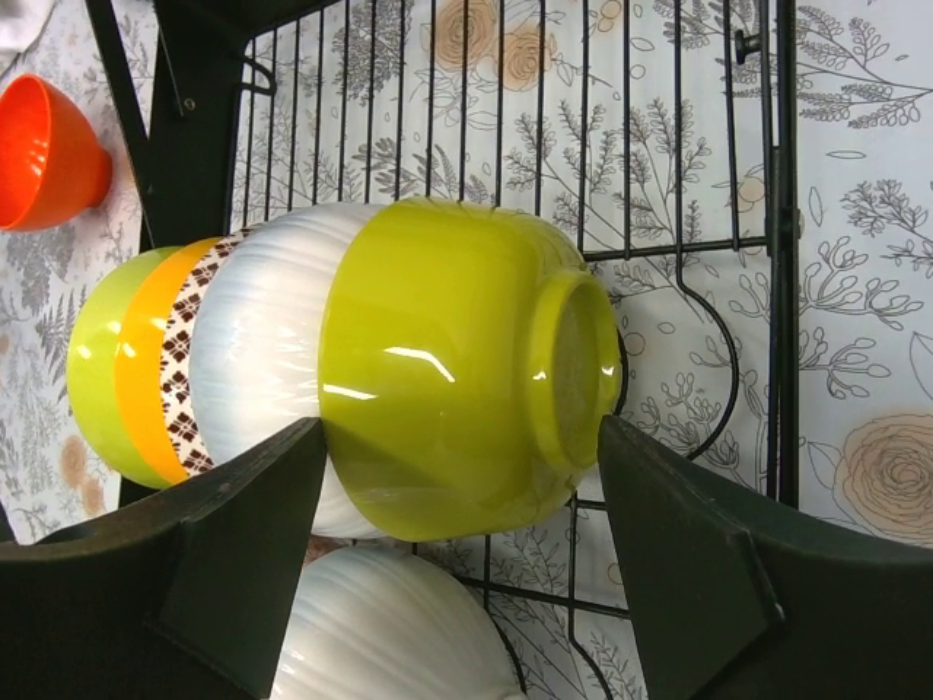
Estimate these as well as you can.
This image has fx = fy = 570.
how far the dish rack at (x=212, y=79) from the orange bowl at (x=56, y=171)
Give it in metres.
~0.163 meters
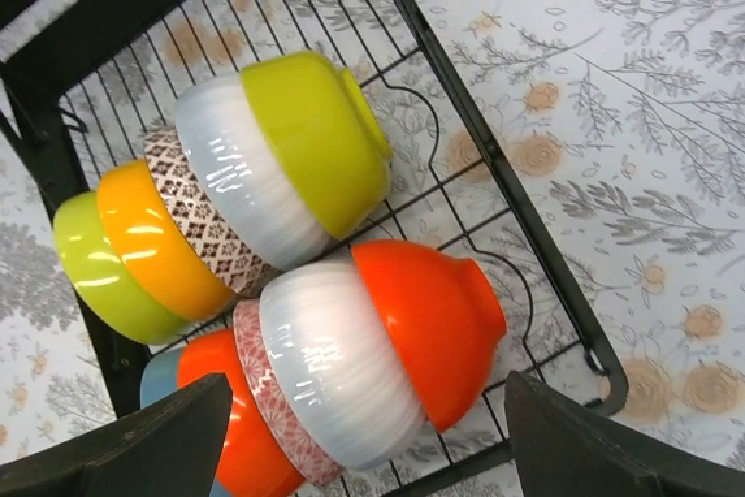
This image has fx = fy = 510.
how far the white bowl at (x=339, y=374) from the orange bowl at (x=436, y=299)
Give it in metres.
~0.057 meters
